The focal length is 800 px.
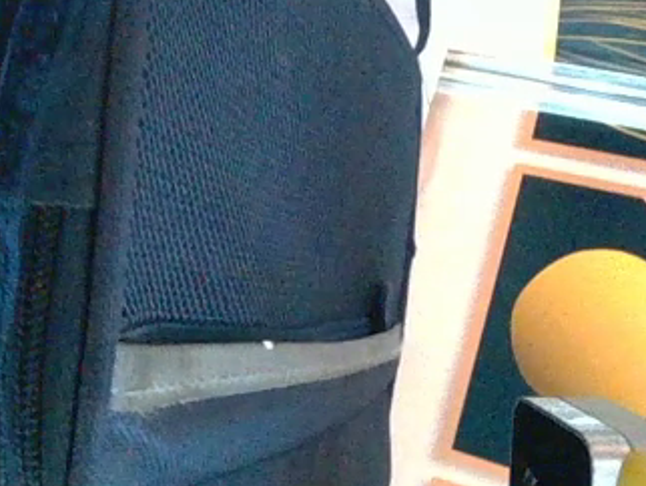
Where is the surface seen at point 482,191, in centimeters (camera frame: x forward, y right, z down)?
(89.8, 17.8, -5.8)

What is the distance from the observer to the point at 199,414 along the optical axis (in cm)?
16.4

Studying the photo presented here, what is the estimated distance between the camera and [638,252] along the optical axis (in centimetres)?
84.9

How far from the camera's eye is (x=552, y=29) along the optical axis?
816mm

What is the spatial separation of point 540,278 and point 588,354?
0.091 metres

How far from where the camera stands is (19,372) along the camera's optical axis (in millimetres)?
132

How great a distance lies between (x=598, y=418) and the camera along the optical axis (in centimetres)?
18.6

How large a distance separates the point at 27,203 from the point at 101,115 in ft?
0.065

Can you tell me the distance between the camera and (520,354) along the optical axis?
2.774ft

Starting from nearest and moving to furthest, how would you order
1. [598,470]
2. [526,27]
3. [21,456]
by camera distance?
[21,456] < [598,470] < [526,27]

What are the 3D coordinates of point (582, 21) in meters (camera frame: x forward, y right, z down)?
(0.785, 0.257, -0.220)

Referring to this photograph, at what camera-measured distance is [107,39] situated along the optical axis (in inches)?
5.40

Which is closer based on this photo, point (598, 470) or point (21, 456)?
point (21, 456)

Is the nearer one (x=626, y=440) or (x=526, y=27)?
(x=626, y=440)

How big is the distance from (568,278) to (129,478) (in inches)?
30.42

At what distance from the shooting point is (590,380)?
0.827 metres

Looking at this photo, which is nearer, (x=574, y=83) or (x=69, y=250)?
(x=69, y=250)

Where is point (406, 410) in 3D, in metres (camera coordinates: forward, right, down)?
(0.849, 0.087, 0.175)

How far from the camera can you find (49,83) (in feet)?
0.451

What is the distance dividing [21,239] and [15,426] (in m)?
0.031

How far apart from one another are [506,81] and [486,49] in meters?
0.044

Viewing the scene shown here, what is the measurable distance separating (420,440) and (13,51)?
0.756 m

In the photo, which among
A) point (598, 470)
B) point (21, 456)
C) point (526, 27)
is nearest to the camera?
point (21, 456)
